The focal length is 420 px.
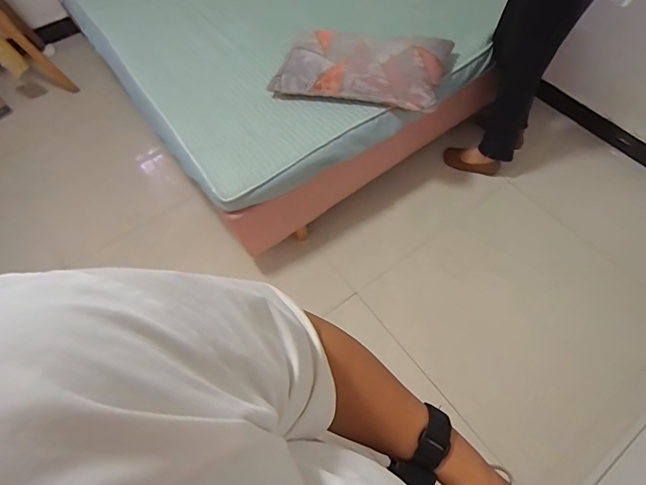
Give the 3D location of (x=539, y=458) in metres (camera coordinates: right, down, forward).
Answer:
(0.651, 0.651, 1.205)

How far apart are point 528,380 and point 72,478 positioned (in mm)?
1515

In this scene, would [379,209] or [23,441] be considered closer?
[23,441]

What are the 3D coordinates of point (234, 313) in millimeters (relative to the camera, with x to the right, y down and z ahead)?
(-41, 34, 212)

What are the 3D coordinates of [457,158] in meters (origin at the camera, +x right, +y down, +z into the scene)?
(0.579, -0.362, 1.749)

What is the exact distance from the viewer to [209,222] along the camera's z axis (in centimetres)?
170.8

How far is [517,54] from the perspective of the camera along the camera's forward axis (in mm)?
1307

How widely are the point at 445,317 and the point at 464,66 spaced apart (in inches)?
36.88

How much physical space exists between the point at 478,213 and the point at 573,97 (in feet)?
2.760

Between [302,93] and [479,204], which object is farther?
[479,204]

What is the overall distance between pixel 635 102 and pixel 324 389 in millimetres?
2116

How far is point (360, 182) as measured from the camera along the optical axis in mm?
1673

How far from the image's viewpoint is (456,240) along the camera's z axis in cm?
173.1

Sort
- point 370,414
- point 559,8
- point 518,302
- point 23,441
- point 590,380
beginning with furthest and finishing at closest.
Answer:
point 518,302
point 590,380
point 559,8
point 370,414
point 23,441

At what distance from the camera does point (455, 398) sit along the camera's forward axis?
131.7cm

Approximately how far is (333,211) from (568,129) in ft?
3.750

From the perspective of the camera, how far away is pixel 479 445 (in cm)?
125.9

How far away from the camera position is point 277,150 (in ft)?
4.680

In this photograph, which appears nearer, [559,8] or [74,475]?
[74,475]

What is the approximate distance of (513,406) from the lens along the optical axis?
1.282 m

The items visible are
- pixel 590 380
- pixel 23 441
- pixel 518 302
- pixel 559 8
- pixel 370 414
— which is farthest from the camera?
pixel 518 302

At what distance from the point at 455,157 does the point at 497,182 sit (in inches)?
8.13

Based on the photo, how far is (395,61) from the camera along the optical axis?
1357 mm
